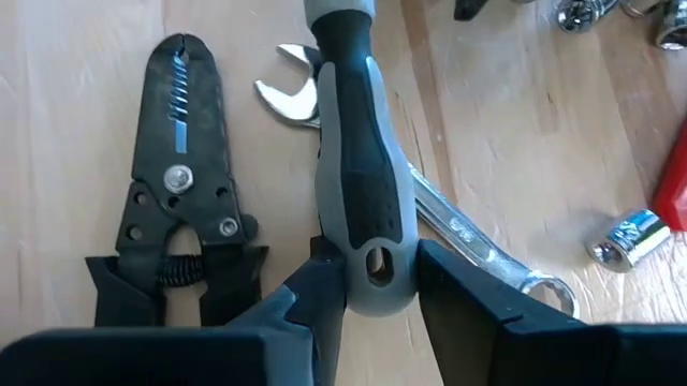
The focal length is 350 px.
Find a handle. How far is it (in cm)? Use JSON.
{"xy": [360, 182], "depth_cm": 9.6}
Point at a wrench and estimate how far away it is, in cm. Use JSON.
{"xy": [472, 241], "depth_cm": 12.5}
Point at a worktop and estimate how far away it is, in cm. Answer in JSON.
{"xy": [97, 107], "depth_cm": 11.5}
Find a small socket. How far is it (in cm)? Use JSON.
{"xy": [628, 236], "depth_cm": 12.4}
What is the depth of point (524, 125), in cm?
13.9
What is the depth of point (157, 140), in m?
0.109
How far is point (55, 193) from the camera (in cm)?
10.9
